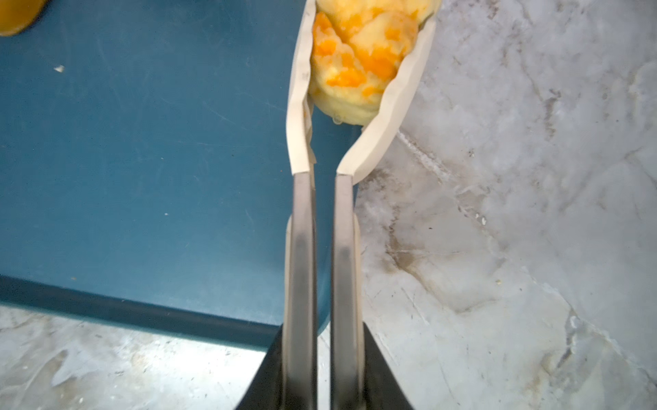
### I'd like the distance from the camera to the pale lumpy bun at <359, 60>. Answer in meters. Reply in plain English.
The distance from the camera to the pale lumpy bun at <359, 60> comes out to 0.098 meters.

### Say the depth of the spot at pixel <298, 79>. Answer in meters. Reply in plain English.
The spot at pixel <298, 79> has a depth from the camera of 0.099 meters.

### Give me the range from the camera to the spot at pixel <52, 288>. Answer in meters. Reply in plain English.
The camera depth at the spot at pixel <52, 288> is 0.145 meters.

